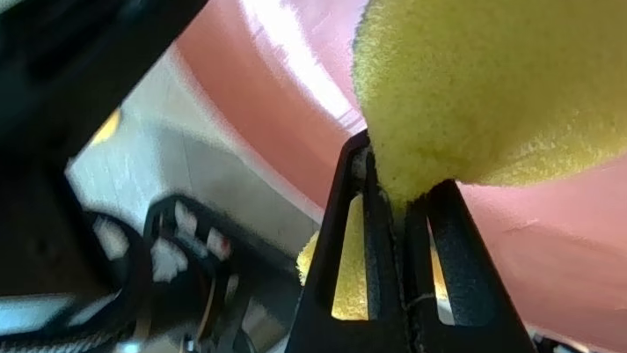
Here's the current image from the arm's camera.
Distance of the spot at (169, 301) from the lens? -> About 49.8 cm.
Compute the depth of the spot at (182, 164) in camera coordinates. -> About 212.6 cm.
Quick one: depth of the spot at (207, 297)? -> About 52.6 cm.
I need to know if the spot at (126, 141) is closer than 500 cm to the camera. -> Yes.
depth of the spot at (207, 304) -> About 52.8 cm.
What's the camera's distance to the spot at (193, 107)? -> About 44.7 cm.
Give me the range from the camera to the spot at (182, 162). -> About 212.3 cm.
